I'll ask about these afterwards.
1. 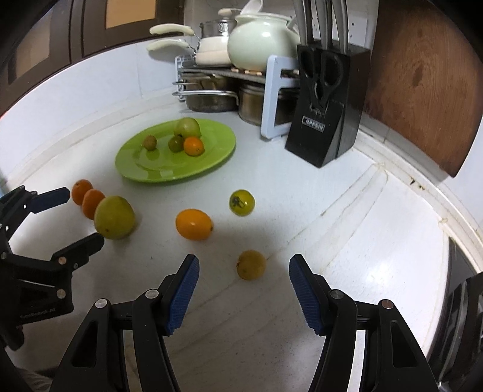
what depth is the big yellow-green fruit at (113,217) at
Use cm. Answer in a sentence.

In camera coordinates, the big yellow-green fruit at (113,217) has a depth of 15.8 cm.

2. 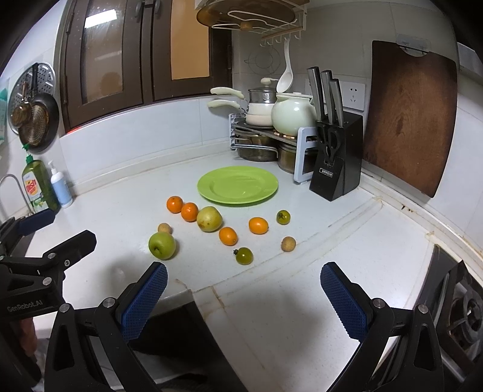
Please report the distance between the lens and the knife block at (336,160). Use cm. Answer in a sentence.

The knife block at (336,160) appears at a camera distance of 41.3 cm.

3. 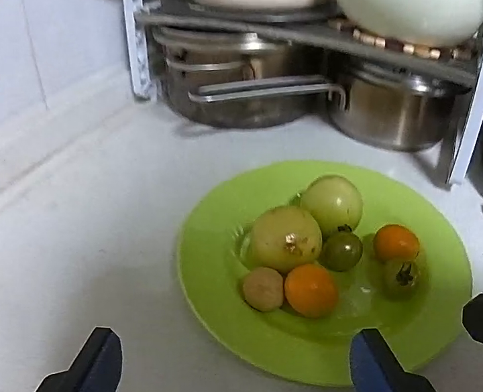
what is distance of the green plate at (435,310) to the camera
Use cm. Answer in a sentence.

Measured from the camera, the green plate at (435,310) is 25.5 cm away.

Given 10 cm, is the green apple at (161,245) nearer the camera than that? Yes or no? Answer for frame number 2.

No

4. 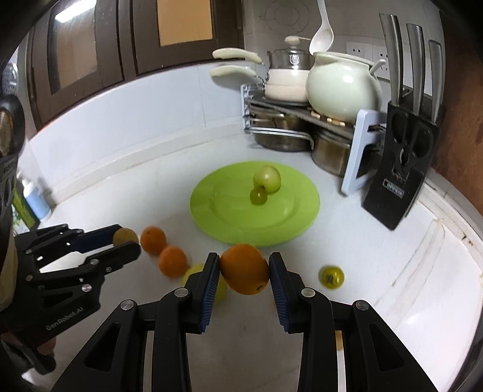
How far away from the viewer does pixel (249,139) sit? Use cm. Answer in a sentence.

In this image, the depth of pixel (249,139) is roughly 54.9 cm.

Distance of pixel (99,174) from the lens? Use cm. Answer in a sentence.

The distance between the lens and pixel (99,174) is 43.1 cm.

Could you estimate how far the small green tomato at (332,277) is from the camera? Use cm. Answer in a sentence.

From the viewpoint of this photo, the small green tomato at (332,277) is 18.7 cm away.

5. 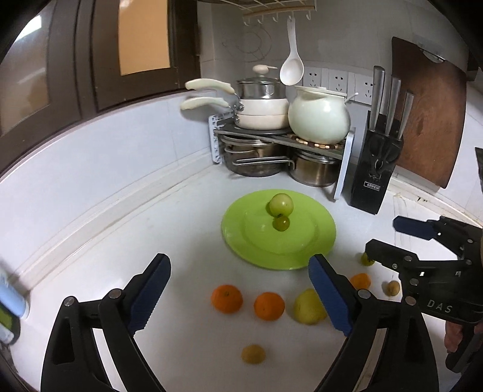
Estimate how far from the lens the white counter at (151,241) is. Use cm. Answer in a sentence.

From the viewpoint of this photo, the white counter at (151,241) is 34.5 cm away.

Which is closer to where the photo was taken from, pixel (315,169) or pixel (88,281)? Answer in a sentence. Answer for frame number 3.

The nearer to the camera, of pixel (315,169) and pixel (88,281), is pixel (88,281).

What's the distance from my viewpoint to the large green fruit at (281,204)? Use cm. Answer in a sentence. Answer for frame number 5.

The distance between the lens and the large green fruit at (281,204) is 36.0 cm.

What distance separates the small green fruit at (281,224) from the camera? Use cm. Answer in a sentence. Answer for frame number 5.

The distance between the lens and the small green fruit at (281,224) is 34.4 cm.

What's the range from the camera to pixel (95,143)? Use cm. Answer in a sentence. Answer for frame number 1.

The camera is separated from pixel (95,143) by 35.2 cm.

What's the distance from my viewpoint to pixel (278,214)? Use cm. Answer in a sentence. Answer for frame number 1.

The estimated depth of pixel (278,214) from the camera is 22.4 cm.

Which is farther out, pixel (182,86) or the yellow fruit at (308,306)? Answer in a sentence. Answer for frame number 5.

Seen from the camera, of pixel (182,86) and the yellow fruit at (308,306) the further one is pixel (182,86).

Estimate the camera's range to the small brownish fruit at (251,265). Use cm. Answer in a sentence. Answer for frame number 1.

The camera sees the small brownish fruit at (251,265) at a depth of 15.4 cm.

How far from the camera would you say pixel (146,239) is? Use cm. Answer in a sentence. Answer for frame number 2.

Pixel (146,239) sits 34.7 cm from the camera.

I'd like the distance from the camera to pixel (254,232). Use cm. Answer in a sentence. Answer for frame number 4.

Pixel (254,232) appears at a camera distance of 26.2 cm.

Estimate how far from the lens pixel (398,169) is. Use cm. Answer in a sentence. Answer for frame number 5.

The camera is separated from pixel (398,169) by 42.1 cm.

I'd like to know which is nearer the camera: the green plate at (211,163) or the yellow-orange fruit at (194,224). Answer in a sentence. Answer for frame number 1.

In the depth comparison of the green plate at (211,163) and the yellow-orange fruit at (194,224), the closer one is the yellow-orange fruit.

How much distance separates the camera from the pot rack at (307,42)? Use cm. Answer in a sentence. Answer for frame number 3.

The estimated depth of the pot rack at (307,42) from the camera is 36.7 cm.

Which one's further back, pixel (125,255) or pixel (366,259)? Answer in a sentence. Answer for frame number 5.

Seen from the camera, of pixel (125,255) and pixel (366,259) the further one is pixel (125,255).

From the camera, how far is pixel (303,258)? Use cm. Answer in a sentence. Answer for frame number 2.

The depth at pixel (303,258) is 30.9 cm.

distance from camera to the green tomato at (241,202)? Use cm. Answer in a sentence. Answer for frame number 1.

From where the picture was taken, the green tomato at (241,202) is about 20.2 cm away.

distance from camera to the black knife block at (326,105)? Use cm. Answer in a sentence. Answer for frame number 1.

The camera sees the black knife block at (326,105) at a depth of 23.4 cm.

